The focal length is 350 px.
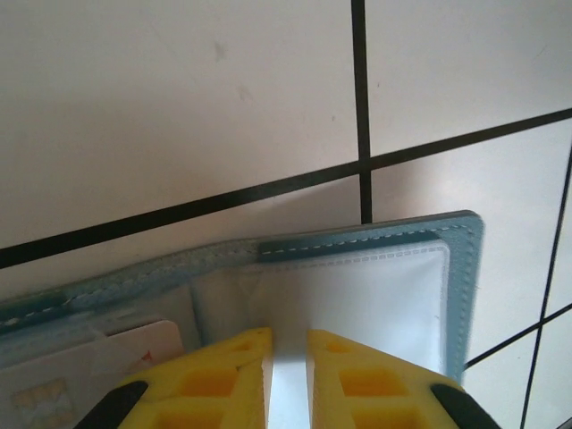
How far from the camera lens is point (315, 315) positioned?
0.313ft

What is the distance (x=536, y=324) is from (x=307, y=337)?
0.145m

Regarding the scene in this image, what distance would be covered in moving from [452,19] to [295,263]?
0.260 feet

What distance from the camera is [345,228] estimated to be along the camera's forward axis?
0.096m

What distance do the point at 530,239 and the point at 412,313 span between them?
7.9cm

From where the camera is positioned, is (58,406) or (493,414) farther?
(493,414)

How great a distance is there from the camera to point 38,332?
7.1 cm

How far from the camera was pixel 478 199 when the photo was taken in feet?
0.405

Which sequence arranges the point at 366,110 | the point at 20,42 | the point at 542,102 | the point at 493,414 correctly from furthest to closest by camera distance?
the point at 493,414 > the point at 542,102 > the point at 366,110 > the point at 20,42

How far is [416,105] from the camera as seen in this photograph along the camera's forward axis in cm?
10.0

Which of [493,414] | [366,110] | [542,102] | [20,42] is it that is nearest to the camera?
[20,42]

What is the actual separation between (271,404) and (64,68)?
98 millimetres

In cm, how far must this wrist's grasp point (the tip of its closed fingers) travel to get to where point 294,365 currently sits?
0.9

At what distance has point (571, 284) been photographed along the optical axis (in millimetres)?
172

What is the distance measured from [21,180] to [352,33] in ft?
0.258

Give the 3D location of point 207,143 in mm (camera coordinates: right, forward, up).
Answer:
(-17, 79, 16)

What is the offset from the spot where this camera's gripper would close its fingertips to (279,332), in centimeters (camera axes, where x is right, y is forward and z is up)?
(-0.3, 0.1, 0.3)

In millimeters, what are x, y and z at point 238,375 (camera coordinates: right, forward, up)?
(-9, 67, -30)

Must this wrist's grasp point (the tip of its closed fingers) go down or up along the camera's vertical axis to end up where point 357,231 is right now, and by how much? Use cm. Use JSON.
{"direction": "up", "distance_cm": 3.0}

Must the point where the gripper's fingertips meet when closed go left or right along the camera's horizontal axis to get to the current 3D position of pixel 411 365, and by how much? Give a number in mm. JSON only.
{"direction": "right", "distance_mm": 24}

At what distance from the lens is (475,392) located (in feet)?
0.537

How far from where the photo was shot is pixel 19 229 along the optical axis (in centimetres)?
6.8

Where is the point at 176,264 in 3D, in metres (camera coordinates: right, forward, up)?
(-0.025, 0.081, -0.011)

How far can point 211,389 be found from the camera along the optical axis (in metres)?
0.071

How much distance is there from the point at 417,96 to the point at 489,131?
0.114 feet

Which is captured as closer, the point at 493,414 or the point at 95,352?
the point at 95,352

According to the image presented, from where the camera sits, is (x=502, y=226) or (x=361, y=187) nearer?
(x=361, y=187)
